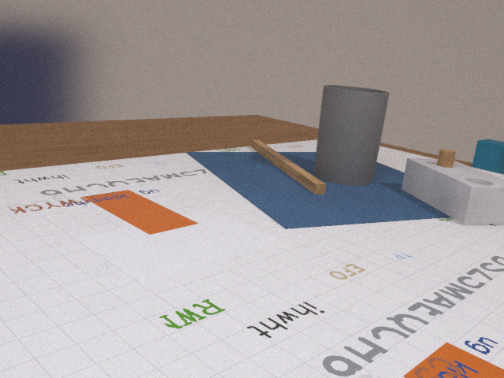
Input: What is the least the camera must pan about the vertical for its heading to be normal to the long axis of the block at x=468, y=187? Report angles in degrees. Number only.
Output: 76
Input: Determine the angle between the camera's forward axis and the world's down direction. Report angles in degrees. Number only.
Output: 74
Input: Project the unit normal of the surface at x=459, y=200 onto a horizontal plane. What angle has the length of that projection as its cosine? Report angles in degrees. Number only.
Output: 0
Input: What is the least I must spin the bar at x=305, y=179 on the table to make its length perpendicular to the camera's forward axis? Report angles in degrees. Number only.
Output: 73
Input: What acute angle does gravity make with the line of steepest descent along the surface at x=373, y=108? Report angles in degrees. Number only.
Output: 1
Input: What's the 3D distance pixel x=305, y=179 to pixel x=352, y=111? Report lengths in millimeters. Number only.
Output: 112
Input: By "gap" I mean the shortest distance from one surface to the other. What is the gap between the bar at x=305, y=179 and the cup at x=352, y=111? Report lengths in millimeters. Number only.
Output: 25
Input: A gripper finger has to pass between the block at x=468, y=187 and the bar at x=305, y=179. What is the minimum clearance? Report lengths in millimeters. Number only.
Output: 131
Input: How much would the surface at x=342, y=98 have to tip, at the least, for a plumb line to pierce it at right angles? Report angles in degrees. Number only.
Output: 90
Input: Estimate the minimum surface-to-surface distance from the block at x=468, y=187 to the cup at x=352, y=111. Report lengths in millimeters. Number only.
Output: 41
